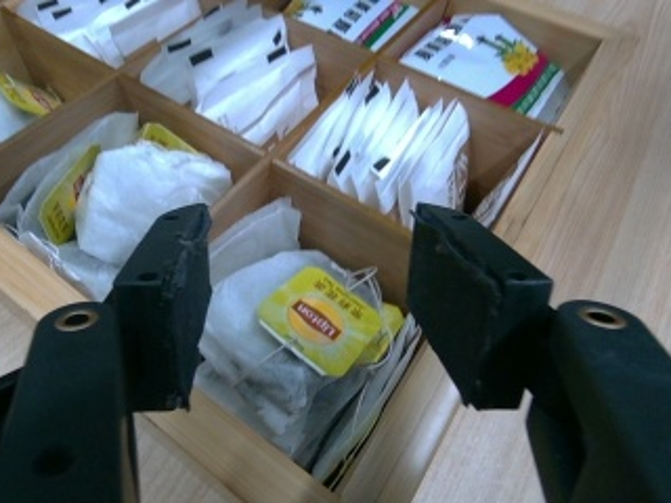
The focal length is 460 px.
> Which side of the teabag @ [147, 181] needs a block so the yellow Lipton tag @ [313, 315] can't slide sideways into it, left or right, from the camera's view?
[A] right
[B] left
[A]
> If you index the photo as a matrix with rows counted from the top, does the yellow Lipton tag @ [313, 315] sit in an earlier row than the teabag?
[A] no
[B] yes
[A]
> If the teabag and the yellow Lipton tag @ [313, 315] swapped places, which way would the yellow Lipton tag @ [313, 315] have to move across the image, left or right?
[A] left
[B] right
[A]
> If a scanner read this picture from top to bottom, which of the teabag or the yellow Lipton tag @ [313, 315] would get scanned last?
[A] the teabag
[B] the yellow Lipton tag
[B]
